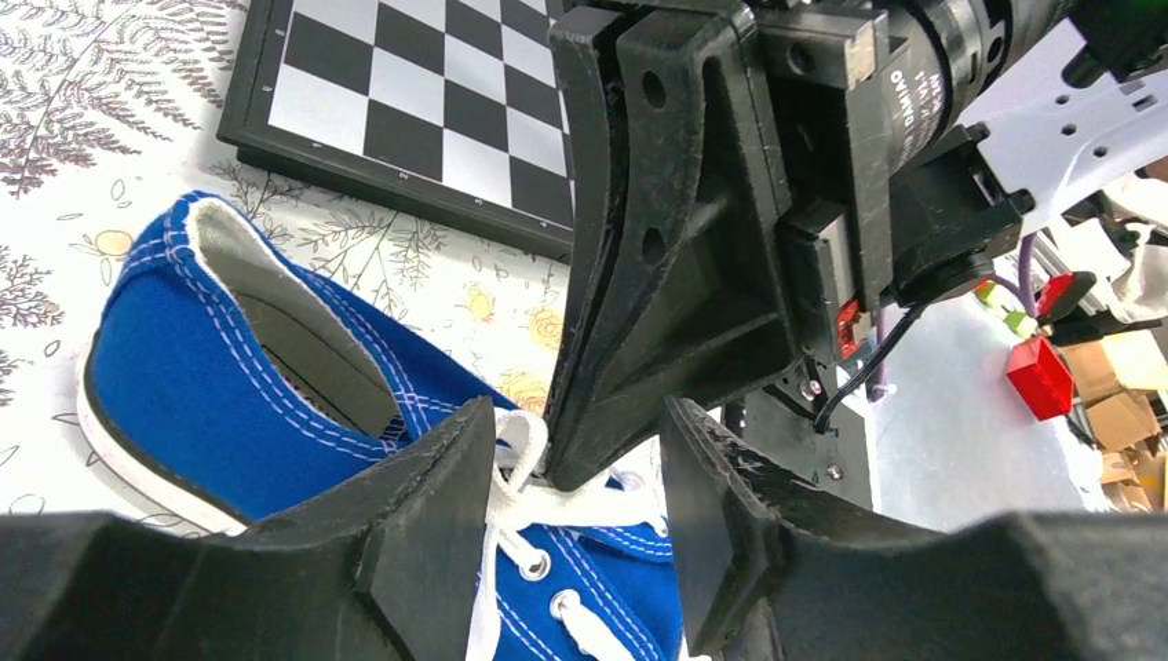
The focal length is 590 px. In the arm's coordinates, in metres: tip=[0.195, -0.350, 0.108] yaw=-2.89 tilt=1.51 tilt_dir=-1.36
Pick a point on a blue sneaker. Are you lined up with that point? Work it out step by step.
Blue sneaker: at (261, 386)
Where the gripper would land if lowered vertically: (549, 431)
Gap right in the picture ~ -0.068 m
Gap up in the picture ~ 0.003 m
Picture right, in the arm's axes = (cos(yaw), sin(yaw)) = (cos(-2.89), sin(-2.89)) = (-0.969, -0.249)
Picture up, in the arm's axes = (-sin(yaw), cos(yaw)) = (0.249, -0.969)
Move = gap right * picture right + gap up * picture up = -0.068 * (-0.969, -0.249) + 0.003 * (0.249, -0.969) = (0.067, 0.014) m
Goal = tip + move = (0.195, -0.350) + (0.067, 0.014) = (0.262, -0.336) m
Length of the move = sqrt(0.067**2 + 0.014**2) = 0.068 m
Lined up (within 0.02 m)? 0.068 >= 0.02, so no
